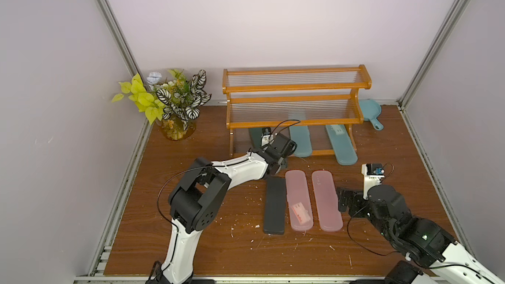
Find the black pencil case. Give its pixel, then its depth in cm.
(275, 193), 92.4 cm
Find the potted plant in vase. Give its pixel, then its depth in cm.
(174, 99), 90.4 cm
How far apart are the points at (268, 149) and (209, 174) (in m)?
0.255
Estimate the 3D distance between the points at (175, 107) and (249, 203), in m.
0.414
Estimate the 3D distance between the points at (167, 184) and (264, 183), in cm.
50.1
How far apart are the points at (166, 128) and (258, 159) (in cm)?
52.3
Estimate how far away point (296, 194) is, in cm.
93.4
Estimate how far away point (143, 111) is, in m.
0.903
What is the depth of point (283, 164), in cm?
90.6
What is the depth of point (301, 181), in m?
0.969
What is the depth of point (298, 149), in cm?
102.7
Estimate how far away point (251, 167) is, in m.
0.651
